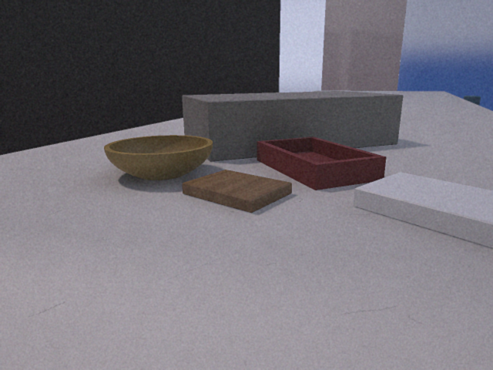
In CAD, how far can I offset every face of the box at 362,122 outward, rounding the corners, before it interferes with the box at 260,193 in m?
~0.066 m
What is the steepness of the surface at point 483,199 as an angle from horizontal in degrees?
~0 degrees
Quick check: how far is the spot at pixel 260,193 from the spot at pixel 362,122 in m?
~0.228 m
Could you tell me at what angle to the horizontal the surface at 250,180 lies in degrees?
~0 degrees
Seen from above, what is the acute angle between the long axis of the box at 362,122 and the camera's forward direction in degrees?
~69 degrees
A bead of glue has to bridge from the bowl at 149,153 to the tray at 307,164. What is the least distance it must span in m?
~0.052 m
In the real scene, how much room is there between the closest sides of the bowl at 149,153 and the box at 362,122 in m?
~0.013 m
